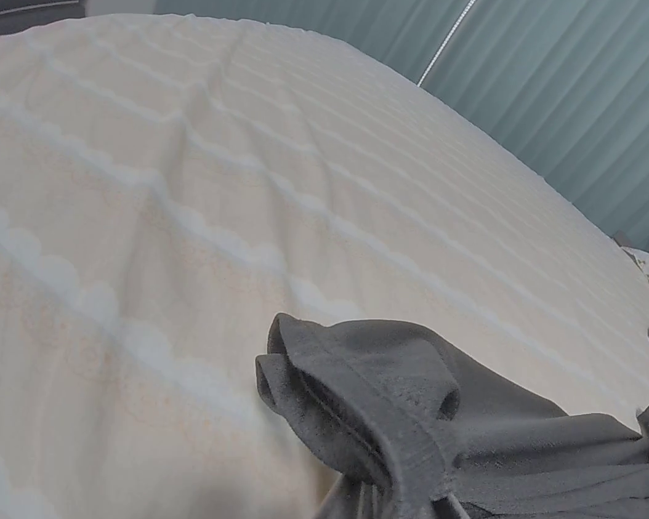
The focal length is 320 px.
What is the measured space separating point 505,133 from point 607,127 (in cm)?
50.4

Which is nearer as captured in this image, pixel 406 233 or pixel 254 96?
pixel 406 233

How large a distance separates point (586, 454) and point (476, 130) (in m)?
1.082

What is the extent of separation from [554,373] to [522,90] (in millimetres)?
1464

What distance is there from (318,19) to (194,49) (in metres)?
1.325

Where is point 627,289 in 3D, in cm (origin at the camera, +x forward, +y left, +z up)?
(59.0, -77.1, -5.4)

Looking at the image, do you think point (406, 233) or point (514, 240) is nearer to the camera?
point (406, 233)

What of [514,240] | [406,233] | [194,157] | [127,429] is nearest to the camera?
[127,429]

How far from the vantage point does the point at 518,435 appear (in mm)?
132

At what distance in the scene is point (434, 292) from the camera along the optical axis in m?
0.227

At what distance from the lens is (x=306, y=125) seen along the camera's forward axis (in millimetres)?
335

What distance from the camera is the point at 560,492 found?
0.408 ft

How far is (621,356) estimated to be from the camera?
0.306 meters

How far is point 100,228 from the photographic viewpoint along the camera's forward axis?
0.150m

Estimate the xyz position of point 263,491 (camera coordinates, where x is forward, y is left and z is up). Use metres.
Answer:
(0.098, 0.025, -0.082)

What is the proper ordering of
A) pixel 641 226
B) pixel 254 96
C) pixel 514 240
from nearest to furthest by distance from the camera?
pixel 254 96 < pixel 514 240 < pixel 641 226

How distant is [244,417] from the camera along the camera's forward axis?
11.7 cm

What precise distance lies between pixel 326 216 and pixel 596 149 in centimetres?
163.9

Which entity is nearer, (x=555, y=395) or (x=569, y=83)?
(x=555, y=395)

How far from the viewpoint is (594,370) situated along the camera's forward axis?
24.7 centimetres

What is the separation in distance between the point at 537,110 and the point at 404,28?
0.704 metres

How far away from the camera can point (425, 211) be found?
1.027 feet

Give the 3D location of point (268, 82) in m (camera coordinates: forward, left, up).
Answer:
(0.387, 0.077, 0.224)
